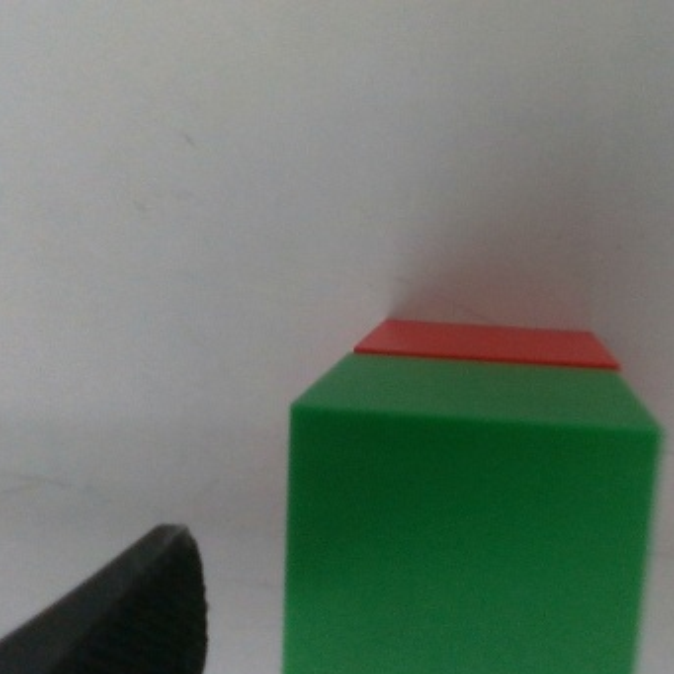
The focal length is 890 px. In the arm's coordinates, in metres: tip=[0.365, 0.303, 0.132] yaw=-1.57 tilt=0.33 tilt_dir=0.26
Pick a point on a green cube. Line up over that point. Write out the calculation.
Green cube: pixel (471, 532)
Going straight down, the gripper lands at: (467, 596)
Error right in the picture ≈ 0.001 m
Error up in the picture ≈ 0.009 m
Picture right, in the arm's axes = (cos(yaw), sin(yaw)) = (cos(-1.57), sin(-1.57)) = (0.001, -1.000)
Picture up, in the arm's axes = (-sin(yaw), cos(yaw)) = (1.000, 0.001)
Move = error right · picture right + error up · picture up = 0.001 · (0.001, -1.000) + 0.009 · (1.000, 0.001) = (0.009, -0.001) m
Goal = tip + move = (0.365, 0.303) + (0.009, -0.001) = (0.374, 0.302) m
Length of the move = √(0.009² + (-0.001)²) = 0.009 m
Already lined up (within 0.02 m)? 0.009 < 0.02, so yes
